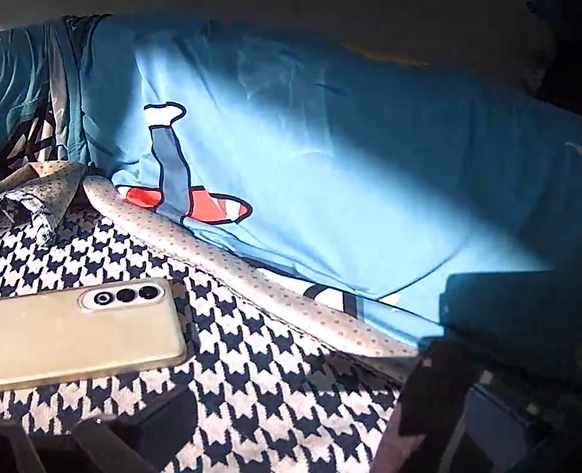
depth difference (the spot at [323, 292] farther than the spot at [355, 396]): 5.3 centimetres
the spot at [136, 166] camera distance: 41.8 centimetres
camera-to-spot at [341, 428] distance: 23.1 centimetres
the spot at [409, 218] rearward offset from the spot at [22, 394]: 6.7 centimetres
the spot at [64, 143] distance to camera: 44.7 centimetres
